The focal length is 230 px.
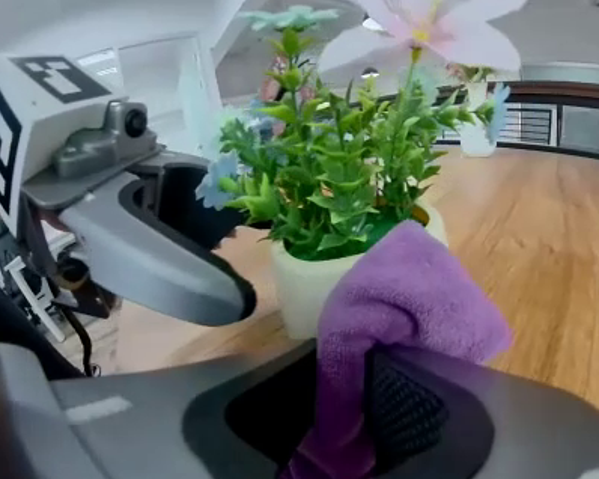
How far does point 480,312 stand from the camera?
77 mm

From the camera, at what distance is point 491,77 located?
375 millimetres

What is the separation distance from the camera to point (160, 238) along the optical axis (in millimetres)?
89

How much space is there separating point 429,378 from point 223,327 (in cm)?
18.5

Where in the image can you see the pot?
(301,283)

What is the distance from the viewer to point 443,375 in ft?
0.188

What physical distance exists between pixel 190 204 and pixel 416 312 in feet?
0.528

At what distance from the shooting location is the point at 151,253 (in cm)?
8.3

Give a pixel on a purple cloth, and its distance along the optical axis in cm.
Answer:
[402, 298], 8.8 cm

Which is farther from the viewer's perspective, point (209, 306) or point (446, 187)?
point (446, 187)

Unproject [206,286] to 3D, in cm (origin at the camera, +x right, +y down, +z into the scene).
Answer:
(-3.5, 1.8, 8.4)

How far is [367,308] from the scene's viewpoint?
94 millimetres

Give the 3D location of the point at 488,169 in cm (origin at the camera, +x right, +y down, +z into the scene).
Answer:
(41.1, -15.5, 38.1)

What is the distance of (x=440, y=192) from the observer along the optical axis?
337mm

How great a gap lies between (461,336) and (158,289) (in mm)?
124

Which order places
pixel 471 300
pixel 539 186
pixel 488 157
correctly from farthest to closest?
pixel 488 157, pixel 539 186, pixel 471 300

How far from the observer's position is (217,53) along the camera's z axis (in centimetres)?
247.0

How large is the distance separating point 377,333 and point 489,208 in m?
0.291

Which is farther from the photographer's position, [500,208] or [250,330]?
[500,208]
